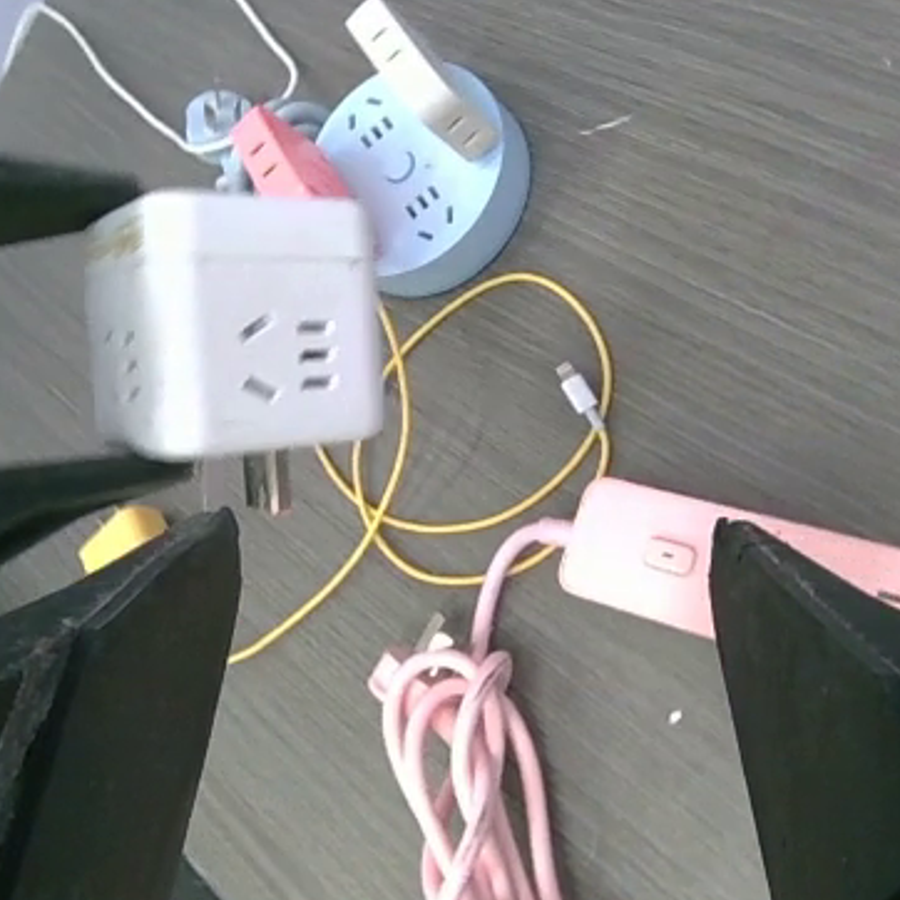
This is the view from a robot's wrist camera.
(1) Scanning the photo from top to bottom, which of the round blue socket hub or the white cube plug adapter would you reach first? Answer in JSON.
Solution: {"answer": "the round blue socket hub"}
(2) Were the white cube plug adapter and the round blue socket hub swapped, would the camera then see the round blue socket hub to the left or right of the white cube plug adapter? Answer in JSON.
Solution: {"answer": "left"}
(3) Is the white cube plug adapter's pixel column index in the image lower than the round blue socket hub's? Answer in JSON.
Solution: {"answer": "yes"}
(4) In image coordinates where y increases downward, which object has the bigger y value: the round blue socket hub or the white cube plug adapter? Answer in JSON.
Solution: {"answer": "the white cube plug adapter"}
